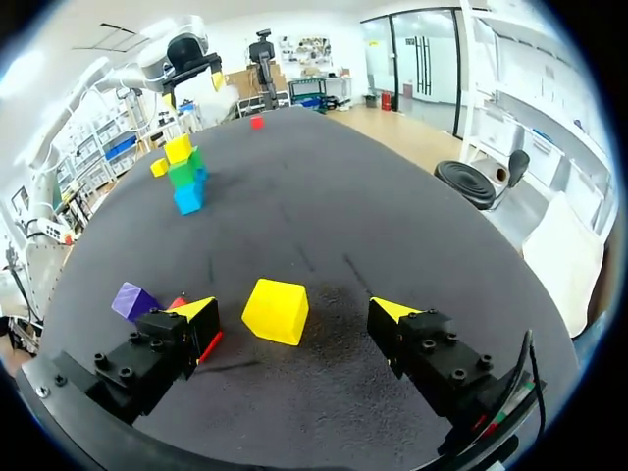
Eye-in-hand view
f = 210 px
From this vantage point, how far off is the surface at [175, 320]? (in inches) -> About 2.6in
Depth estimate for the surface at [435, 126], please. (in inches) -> About 111.9in
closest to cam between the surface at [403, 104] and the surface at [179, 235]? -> The surface at [179, 235]
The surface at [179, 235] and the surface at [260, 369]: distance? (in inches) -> About 7.0in
